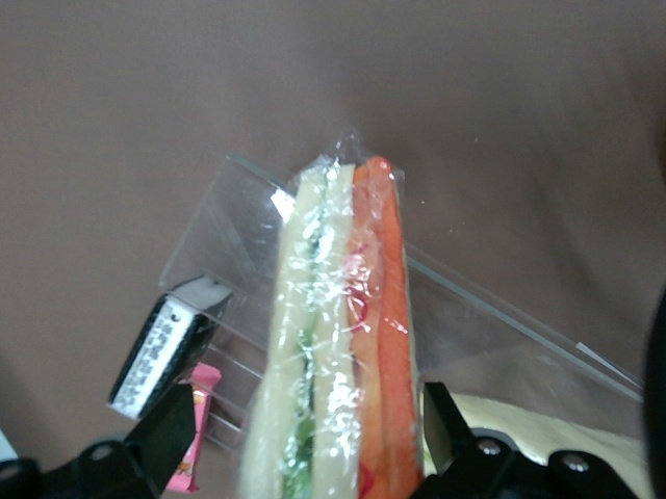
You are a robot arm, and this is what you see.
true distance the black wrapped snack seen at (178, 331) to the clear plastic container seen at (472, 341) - 24.4 cm.
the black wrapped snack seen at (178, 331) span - 8.9 cm.
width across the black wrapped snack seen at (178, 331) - 3.9 cm.
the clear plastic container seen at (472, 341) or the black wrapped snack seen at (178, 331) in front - The black wrapped snack.
